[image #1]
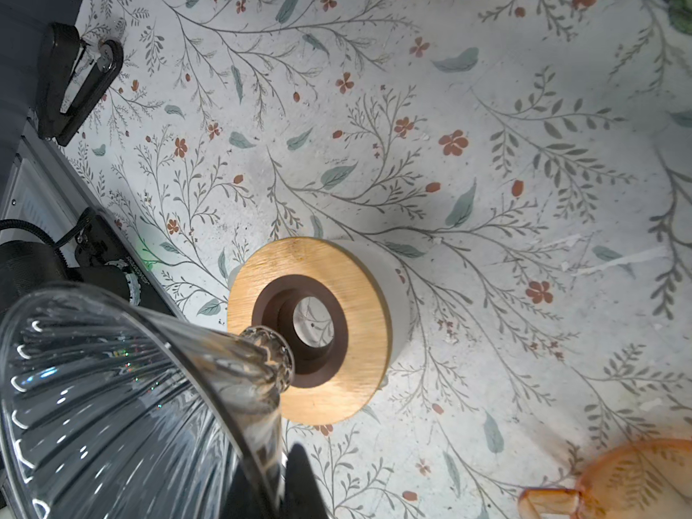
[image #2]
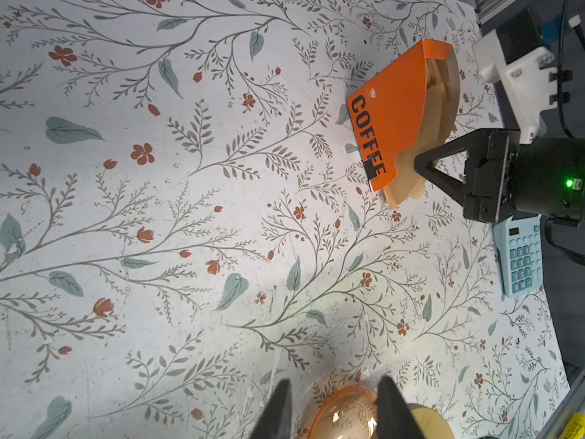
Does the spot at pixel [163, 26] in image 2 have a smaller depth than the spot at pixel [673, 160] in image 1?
no
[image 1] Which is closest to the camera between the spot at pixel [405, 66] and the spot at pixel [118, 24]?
the spot at pixel [405, 66]
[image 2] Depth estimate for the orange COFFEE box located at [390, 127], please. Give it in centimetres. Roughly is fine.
approx. 32 centimeters
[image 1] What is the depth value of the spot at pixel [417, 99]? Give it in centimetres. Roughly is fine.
approx. 26 centimeters
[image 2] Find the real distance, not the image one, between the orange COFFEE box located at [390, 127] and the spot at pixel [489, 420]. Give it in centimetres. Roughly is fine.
approx. 40 centimeters
